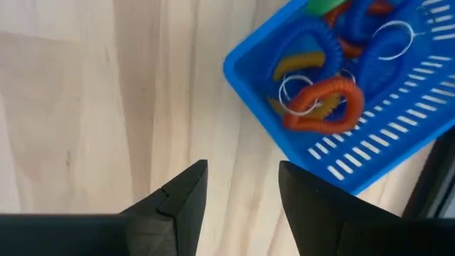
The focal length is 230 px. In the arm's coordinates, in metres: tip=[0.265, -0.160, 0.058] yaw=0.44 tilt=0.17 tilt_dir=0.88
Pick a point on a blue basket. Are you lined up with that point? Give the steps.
Blue basket: at (408, 116)
Where the gripper would land: (225, 127)
Offset right in the image: about 0.116 m
Offset up in the image: about 0.014 m
Image right, in the arm's axes = (cos(yaw), sin(yaw)) = (cos(0.44), sin(0.44)) = (0.905, 0.426)
Image up, in the arm's axes = (-sin(yaw), cos(yaw)) = (-0.426, 0.905)
Move = offset right * image right + offset up * image up = 0.116 * (0.905, 0.426) + 0.014 * (-0.426, 0.905) = (0.099, 0.062) m
Goal = tip + move = (0.265, -0.160) + (0.099, 0.062) = (0.364, -0.098) m
Length of the move = sqrt(0.099^2 + 0.062^2) = 0.117 m
Lined up (within 0.02 m)? 0.117 >= 0.02, so no
